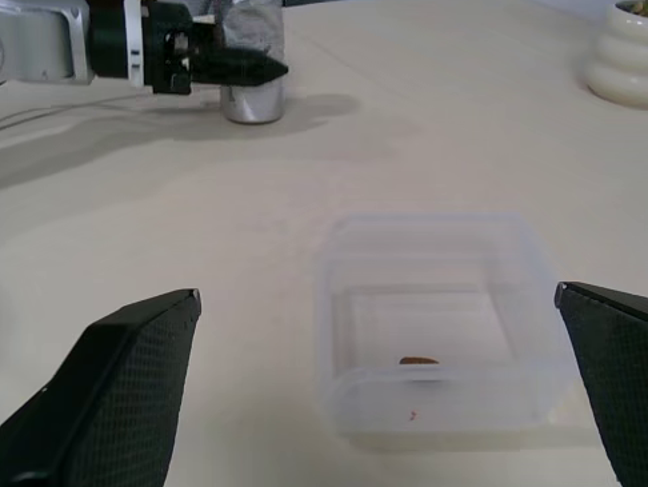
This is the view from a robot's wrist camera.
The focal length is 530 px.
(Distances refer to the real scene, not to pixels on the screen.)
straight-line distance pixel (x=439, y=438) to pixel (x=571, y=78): 46.8cm
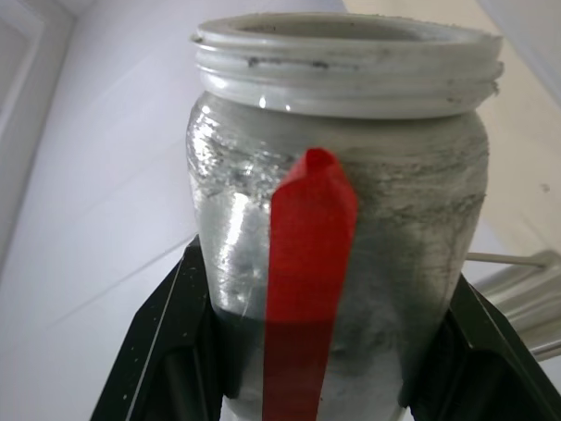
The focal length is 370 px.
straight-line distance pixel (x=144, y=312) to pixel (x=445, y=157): 5.6cm
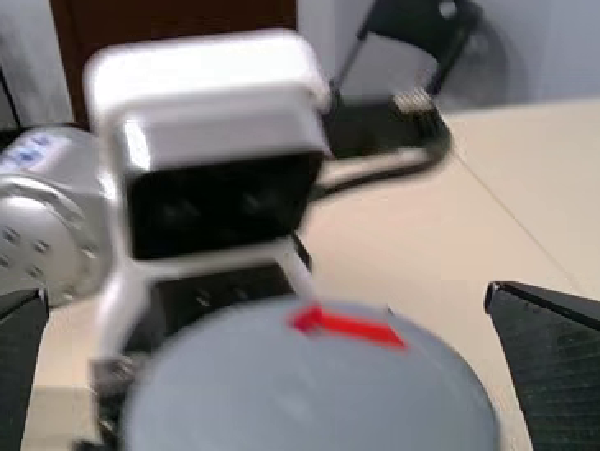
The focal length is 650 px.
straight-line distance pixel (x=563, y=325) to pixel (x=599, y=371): 0.9cm
